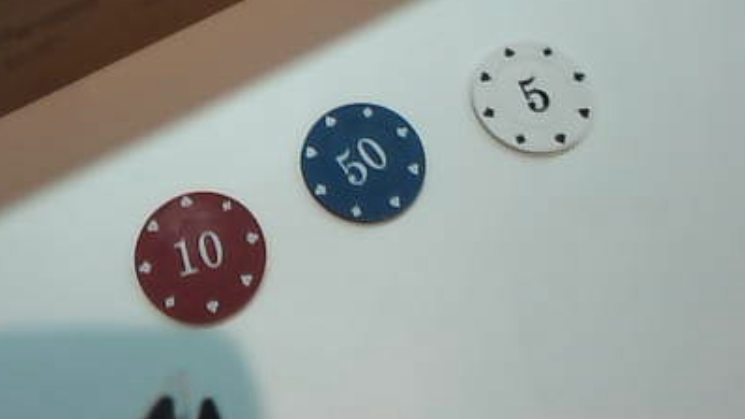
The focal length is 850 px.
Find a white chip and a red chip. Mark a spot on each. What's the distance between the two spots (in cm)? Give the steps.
White chip: pixel (534, 101), depth ≈ 27.2 cm
Red chip: pixel (201, 245), depth ≈ 25.2 cm
Gap in the image plane ≈ 11.3 cm
Depth gap = 27.2 − 25.2 = 2.0 cm
Straight-line distance = √(gap in the image plane² + depth gap²) = √(11.3² + 2.0²) = 11.5 cm
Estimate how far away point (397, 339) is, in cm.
24.3
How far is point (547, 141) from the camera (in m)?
0.267
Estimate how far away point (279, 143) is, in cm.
26.6
